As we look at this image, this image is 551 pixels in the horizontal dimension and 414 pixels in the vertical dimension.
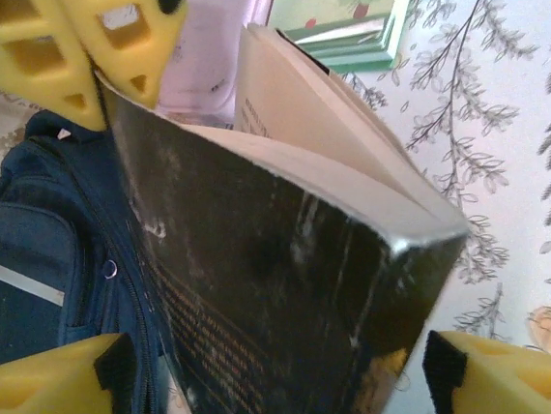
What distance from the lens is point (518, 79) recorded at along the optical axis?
16.1cm

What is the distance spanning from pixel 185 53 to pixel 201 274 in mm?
233

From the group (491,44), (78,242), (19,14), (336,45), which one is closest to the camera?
(19,14)

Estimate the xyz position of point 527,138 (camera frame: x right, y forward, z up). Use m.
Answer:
(0.104, 0.155, 0.028)

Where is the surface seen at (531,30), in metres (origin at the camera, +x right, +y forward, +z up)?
(0.110, 0.162, 0.076)

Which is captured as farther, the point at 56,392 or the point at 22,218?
the point at 22,218

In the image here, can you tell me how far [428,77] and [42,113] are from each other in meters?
0.303

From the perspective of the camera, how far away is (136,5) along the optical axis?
0.274 feet

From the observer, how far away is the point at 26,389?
70mm

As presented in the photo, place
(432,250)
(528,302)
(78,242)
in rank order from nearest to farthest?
(432,250) → (528,302) → (78,242)

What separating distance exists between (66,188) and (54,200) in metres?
0.020

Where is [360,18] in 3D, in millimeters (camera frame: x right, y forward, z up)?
(44, 197, 98)

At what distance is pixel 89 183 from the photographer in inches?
10.73

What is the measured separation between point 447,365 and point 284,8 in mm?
225

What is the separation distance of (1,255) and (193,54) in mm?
231

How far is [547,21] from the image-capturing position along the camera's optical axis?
0.158m

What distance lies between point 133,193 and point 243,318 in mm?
50

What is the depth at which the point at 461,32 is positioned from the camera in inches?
7.12

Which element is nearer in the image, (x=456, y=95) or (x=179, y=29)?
(x=179, y=29)

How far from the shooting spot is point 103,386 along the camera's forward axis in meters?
0.080

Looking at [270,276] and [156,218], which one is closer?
[270,276]

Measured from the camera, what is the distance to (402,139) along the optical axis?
191 millimetres

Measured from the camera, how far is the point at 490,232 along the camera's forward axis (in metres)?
0.158
